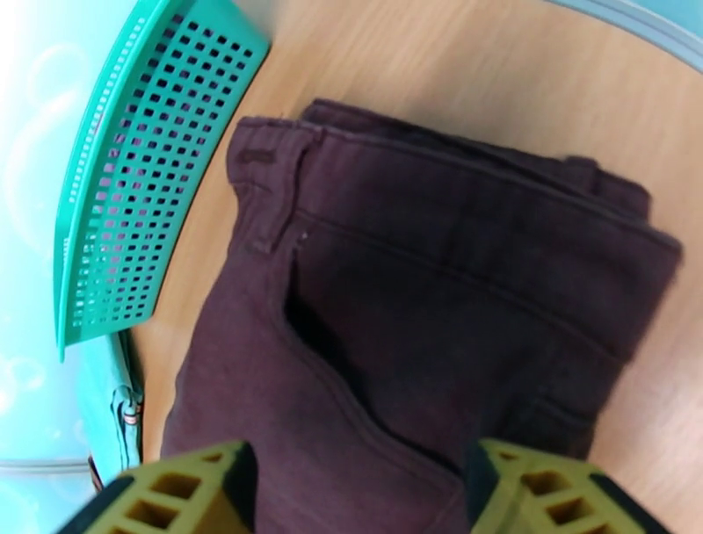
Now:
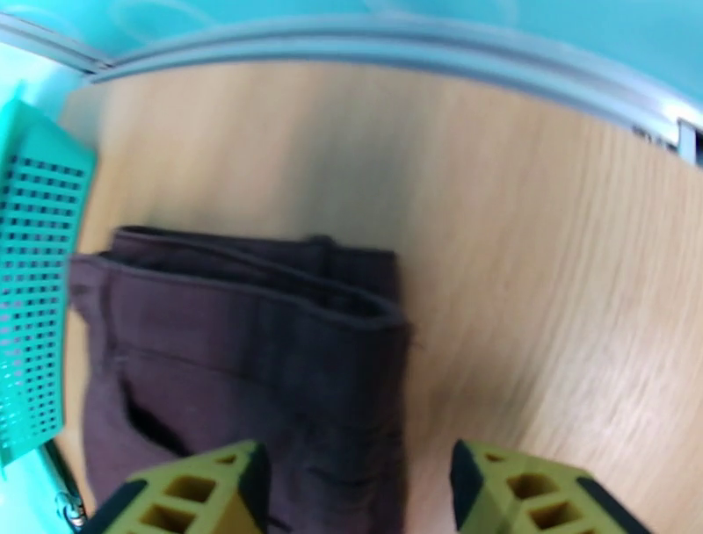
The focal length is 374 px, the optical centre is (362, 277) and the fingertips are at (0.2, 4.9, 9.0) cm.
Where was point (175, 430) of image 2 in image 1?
[339, 334]
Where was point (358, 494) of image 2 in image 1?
[584, 431]
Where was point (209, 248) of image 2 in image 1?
[447, 140]
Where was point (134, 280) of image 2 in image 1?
[359, 148]
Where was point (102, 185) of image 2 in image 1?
[270, 76]
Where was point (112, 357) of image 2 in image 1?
[287, 233]
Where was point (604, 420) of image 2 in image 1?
out of view
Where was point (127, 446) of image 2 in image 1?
[266, 344]
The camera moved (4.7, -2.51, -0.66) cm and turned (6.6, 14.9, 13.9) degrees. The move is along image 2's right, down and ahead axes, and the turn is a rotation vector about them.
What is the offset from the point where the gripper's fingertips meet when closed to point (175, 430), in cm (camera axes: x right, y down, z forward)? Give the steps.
Same point in image 1: (339, 334)
Lens distortion: too large to triangulate
Estimated depth ≈ 13.6 cm
Right of the camera ≈ -8.2 cm
Down from the camera ≈ 6.7 cm
Offset = (right, down, depth) − fingertips = (-8.2, 6.7, 13.6) − (0.2, 4.9, 9.0) = (-8.4, 1.8, 4.6) cm
Between the fingers? no
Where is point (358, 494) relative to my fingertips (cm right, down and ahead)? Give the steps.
Same point in image 1: (584, 431)
Lens distortion: too large to triangulate
Estimated depth ≈ 9.4 cm
Right of the camera ≈ -0.1 cm
Down from the camera ≈ 6.3 cm
Offset = (right, down, depth) − fingertips = (-0.1, 6.3, 9.4) − (0.2, 4.9, 9.0) = (-0.3, 1.4, 0.4) cm
Between the fingers? maybe
